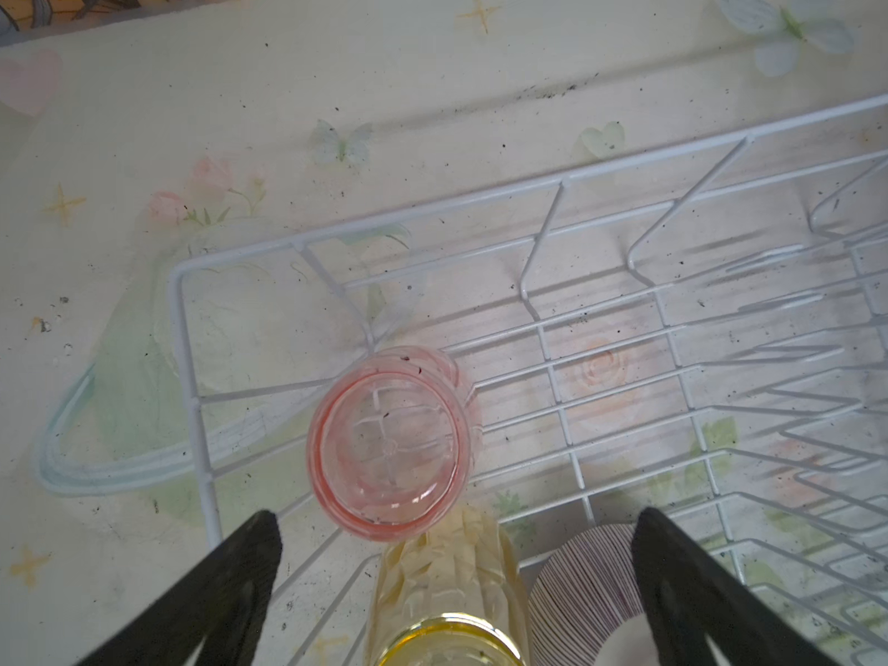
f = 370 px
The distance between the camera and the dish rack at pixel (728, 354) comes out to 266 mm.
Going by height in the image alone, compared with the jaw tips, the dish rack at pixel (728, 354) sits higher.
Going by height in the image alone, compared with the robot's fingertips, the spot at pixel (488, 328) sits higher.
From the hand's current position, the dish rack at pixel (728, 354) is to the right.
